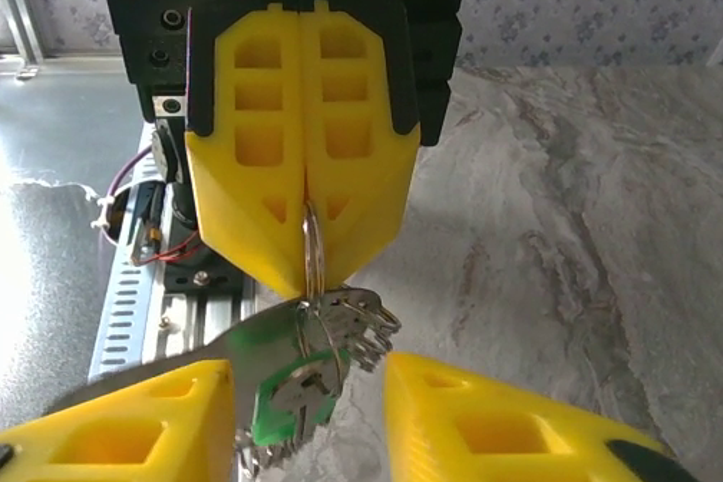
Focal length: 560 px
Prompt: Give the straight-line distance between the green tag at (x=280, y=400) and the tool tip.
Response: ~26 mm

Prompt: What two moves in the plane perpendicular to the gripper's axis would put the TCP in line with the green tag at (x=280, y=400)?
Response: left: 6 mm, then down: 21 mm

